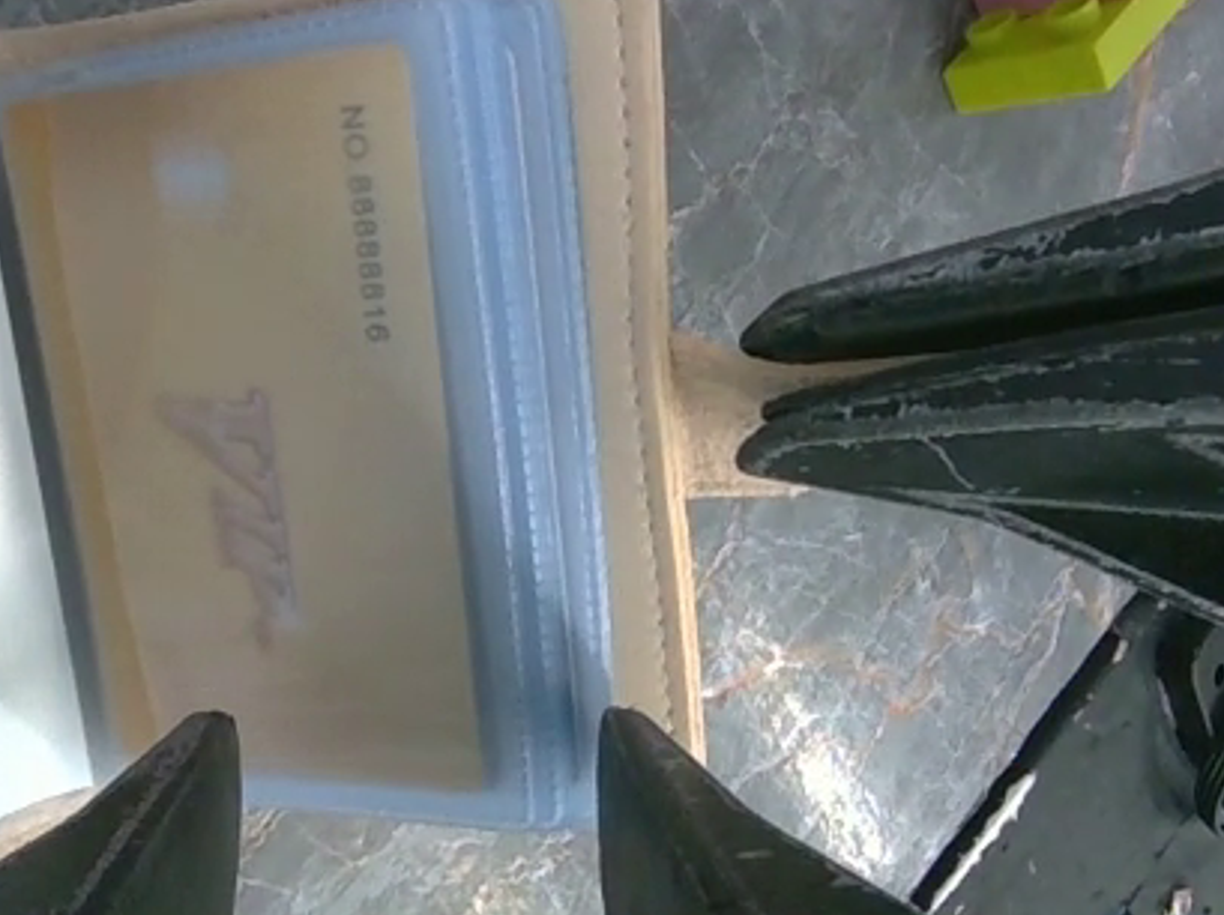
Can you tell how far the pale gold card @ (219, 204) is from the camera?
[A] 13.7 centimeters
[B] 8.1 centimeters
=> [A]
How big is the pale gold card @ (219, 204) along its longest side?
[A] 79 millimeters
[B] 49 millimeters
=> [A]
